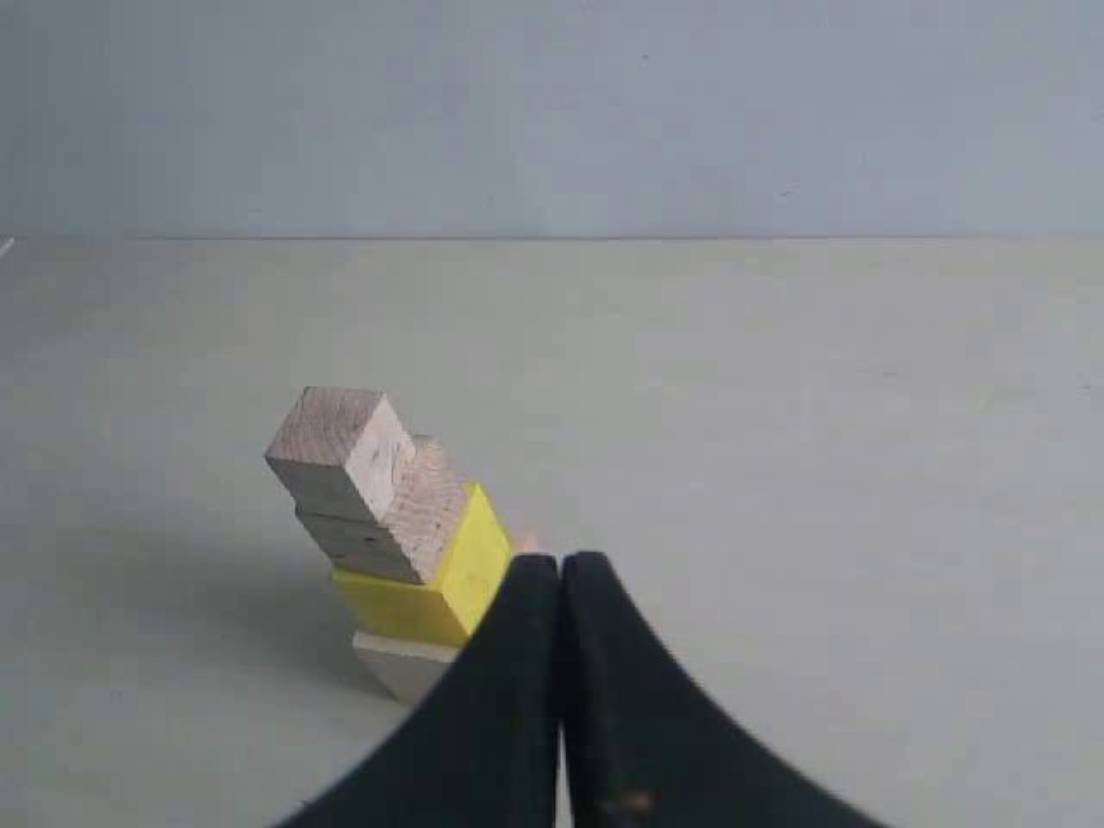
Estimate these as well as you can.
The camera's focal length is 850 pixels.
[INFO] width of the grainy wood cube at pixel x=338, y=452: 2 inches
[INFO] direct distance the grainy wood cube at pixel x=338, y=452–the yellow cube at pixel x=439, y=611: 4 inches
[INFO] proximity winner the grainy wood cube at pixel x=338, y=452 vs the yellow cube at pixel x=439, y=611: the grainy wood cube
